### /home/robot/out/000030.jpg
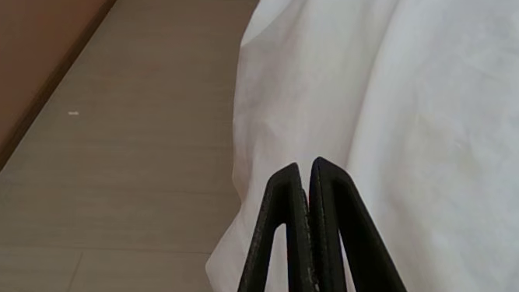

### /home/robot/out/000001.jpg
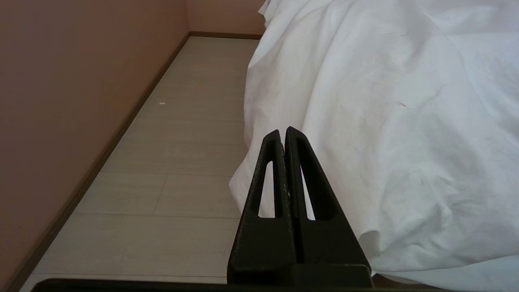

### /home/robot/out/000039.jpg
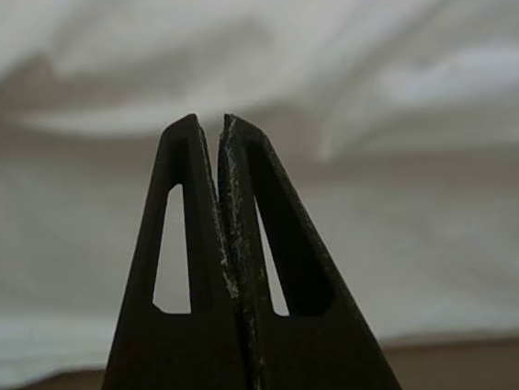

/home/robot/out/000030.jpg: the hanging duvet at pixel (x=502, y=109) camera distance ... 10.1 inches.
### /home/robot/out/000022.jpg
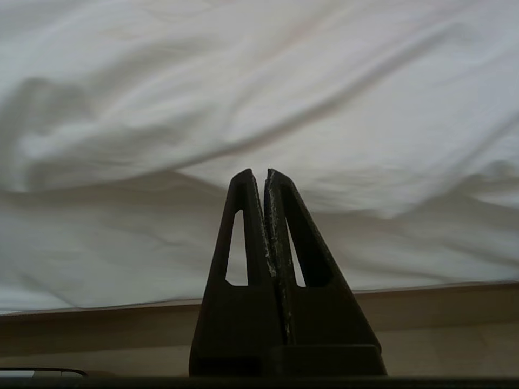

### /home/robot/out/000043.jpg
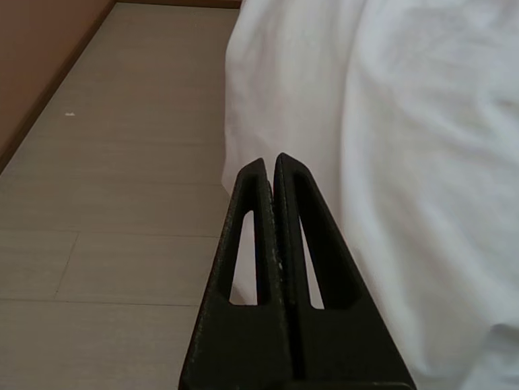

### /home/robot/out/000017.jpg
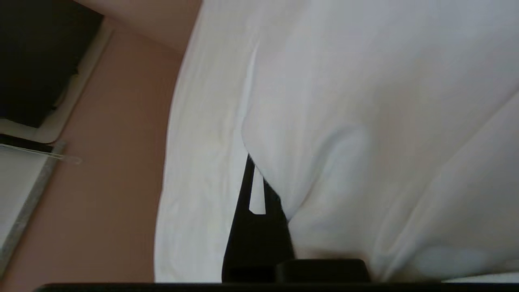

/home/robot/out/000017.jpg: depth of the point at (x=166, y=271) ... 27.9 inches.
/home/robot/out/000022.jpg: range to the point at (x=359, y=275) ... 17.1 inches.
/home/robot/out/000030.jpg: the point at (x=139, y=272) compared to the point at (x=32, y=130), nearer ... The point at (x=139, y=272).
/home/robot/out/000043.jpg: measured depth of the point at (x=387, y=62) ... 11.8 inches.
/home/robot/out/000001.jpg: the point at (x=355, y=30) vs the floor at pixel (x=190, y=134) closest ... The point at (x=355, y=30).
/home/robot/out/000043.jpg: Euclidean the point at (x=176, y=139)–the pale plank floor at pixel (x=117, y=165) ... 8.9 inches.
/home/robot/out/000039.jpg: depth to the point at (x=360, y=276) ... 17.0 inches.
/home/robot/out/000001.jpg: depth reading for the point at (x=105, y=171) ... 42.8 inches.
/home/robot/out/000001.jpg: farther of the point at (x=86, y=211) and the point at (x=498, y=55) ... The point at (x=86, y=211).
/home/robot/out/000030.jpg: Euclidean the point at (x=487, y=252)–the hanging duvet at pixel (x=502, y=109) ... 2.9 inches.
